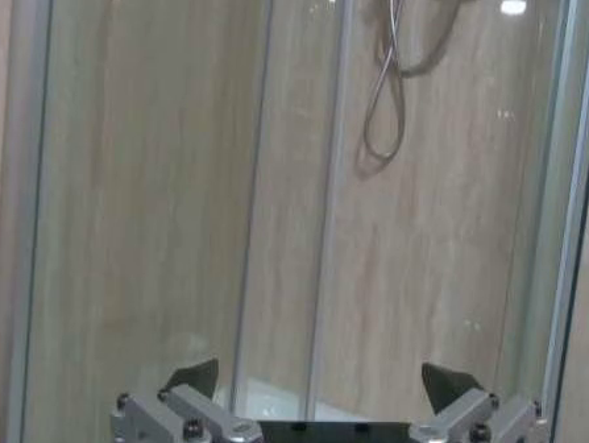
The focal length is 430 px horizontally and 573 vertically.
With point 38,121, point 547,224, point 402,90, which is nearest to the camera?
point 38,121

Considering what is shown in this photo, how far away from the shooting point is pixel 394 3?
1306 millimetres

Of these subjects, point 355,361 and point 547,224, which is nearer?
point 547,224

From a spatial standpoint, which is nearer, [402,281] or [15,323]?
[15,323]

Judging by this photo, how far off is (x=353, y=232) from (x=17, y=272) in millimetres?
899

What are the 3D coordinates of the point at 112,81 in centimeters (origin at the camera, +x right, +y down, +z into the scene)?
(-27.3, -15.9, 65.8)

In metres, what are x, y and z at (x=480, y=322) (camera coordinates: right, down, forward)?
(0.528, 0.213, 1.213)

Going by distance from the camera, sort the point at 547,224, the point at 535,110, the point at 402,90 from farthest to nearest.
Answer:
the point at 402,90 > the point at 535,110 > the point at 547,224

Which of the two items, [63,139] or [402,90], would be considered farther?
[402,90]

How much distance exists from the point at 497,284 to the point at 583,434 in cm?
36.2

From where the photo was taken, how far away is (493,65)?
48.04 inches

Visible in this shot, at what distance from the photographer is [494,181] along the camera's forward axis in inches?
47.69

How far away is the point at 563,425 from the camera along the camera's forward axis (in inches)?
42.11

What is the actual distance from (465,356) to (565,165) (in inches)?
21.65

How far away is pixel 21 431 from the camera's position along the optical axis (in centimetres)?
69.3

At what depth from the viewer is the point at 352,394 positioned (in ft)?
4.35

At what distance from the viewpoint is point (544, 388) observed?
0.81 meters

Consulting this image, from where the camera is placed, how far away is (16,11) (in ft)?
2.19

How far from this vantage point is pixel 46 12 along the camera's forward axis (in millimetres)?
679

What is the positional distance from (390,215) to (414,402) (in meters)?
0.42

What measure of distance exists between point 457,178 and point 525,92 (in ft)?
0.81

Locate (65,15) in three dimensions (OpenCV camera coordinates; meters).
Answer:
(-0.361, -0.244, 0.689)

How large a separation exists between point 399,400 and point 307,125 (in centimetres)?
80.4
